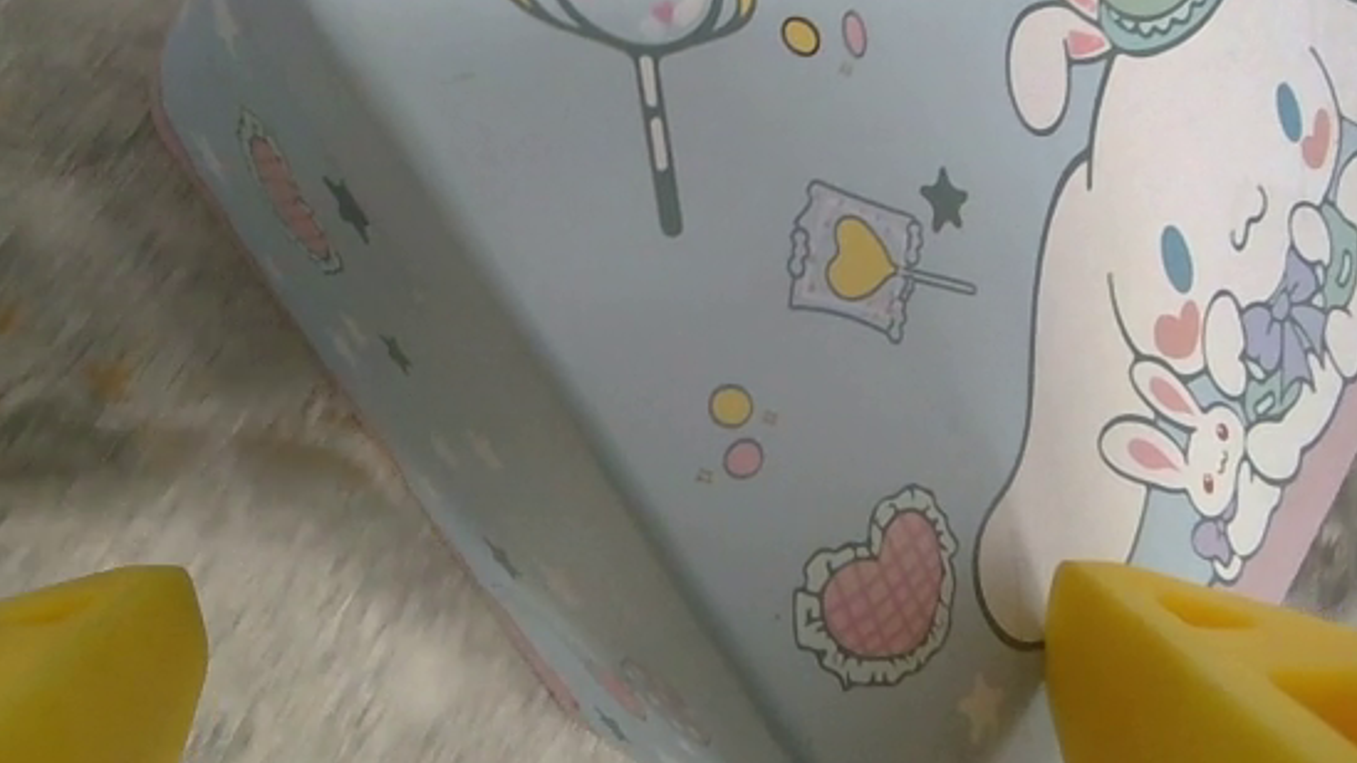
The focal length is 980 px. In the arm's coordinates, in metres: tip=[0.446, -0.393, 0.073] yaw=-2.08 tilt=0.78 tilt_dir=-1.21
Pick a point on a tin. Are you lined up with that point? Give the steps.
Tin: at (788, 157)
Going straight down, the gripper lands at: (615, 622)
Offset right in the picture ≈ 0.003 m
Offset up in the picture ≈ 0.042 m
Picture right, in the arm's axes = (cos(yaw), sin(yaw)) = (cos(-2.08), sin(-2.08)) = (-0.487, -0.873)
Picture up, in the arm's axes = (-sin(yaw), cos(yaw)) = (0.873, -0.487)
Move = offset right * picture right + offset up * picture up = 0.003 * (-0.487, -0.873) + 0.042 * (0.873, -0.487) = (0.035, -0.023) m
New position = tip + move = (0.446, -0.393) + (0.035, -0.023) = (0.481, -0.416) m
Length of the move = sqrt(0.035^2 + (-0.023)^2) = 0.042 m
Lined up (within 0.02 m)? 0.042 >= 0.02, so no
